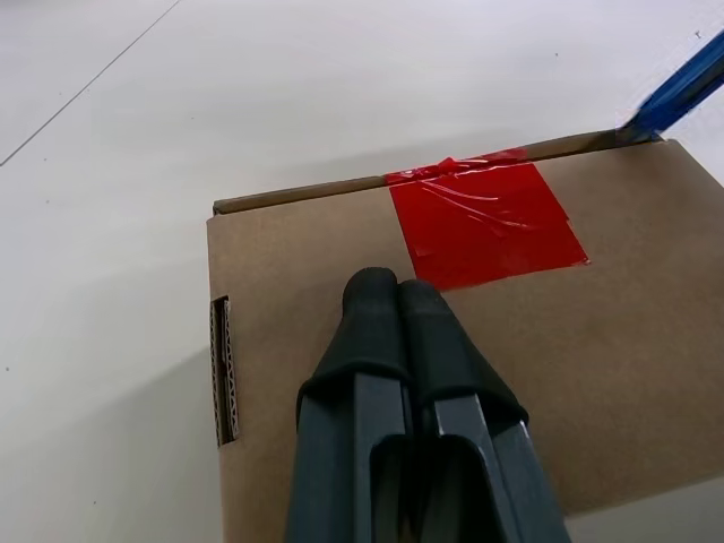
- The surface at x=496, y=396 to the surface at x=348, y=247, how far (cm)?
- 6 cm.
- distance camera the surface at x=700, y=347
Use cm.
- 10 cm.
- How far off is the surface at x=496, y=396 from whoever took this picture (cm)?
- 6 cm.
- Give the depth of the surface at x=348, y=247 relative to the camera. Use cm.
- 12 cm.
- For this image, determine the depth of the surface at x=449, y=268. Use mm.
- 114 mm.
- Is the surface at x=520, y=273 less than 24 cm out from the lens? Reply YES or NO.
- YES.
